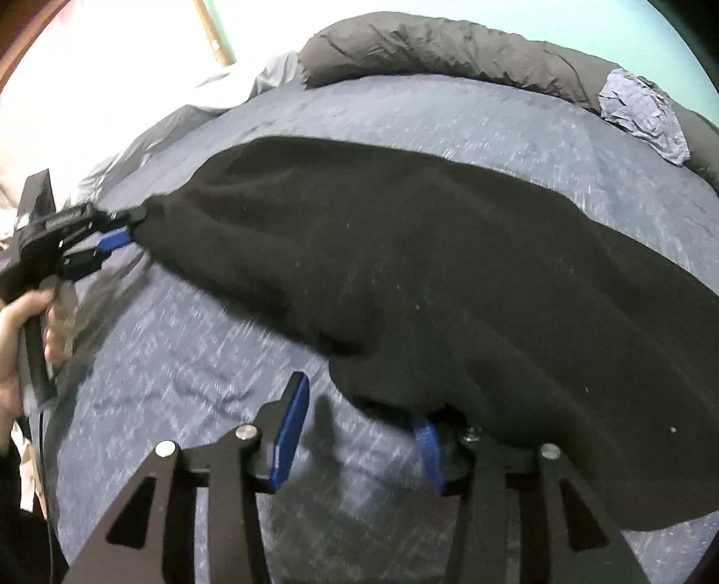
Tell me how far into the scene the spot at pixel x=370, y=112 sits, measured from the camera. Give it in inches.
Around 15.3in
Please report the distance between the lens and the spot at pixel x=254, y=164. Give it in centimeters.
Around 24.2cm
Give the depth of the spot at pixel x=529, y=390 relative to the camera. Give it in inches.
Around 3.2in
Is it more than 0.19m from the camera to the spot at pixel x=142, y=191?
Yes
